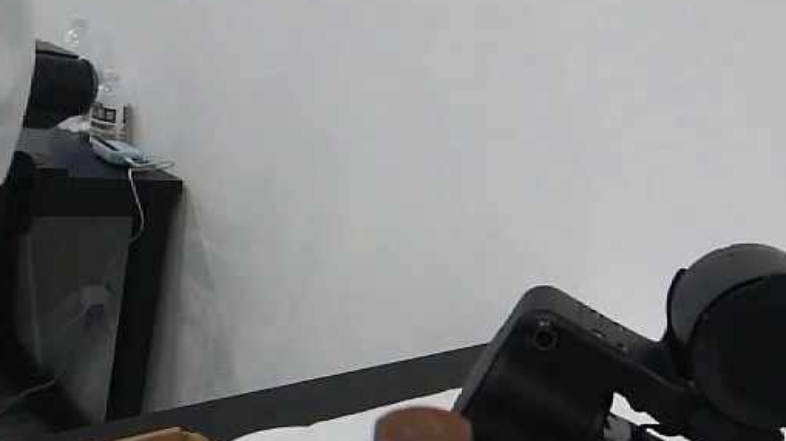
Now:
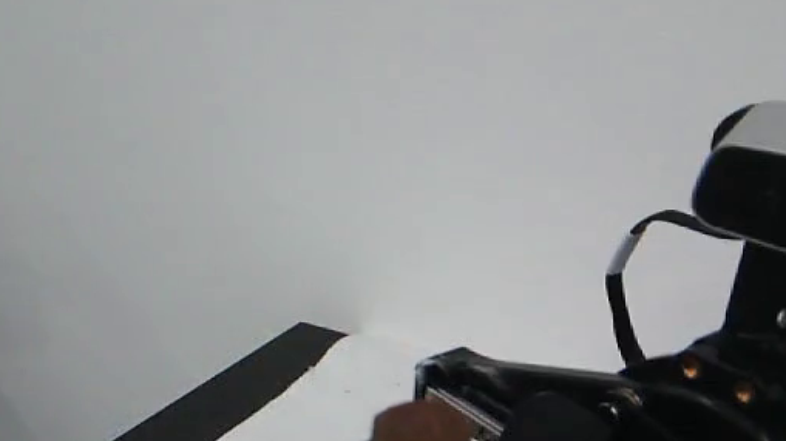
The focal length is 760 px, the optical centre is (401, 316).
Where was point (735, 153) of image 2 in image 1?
moved
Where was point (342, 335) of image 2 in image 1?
hidden
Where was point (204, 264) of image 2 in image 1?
[422, 273]
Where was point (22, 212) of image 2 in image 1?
[290, 203]
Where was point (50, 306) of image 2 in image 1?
[287, 285]
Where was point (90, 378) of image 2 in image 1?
[299, 354]
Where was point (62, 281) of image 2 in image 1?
[303, 266]
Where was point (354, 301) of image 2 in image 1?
hidden
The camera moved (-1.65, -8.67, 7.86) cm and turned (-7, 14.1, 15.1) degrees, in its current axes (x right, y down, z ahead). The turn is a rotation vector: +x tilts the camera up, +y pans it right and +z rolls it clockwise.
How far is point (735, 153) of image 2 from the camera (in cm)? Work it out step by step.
Match in image 1: it moved, so can't triangulate
Estimated depth ≈ 18.2 cm
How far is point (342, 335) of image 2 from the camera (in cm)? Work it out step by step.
Match in image 1: hidden, so can't triangulate
Estimated depth ≈ 78.6 cm
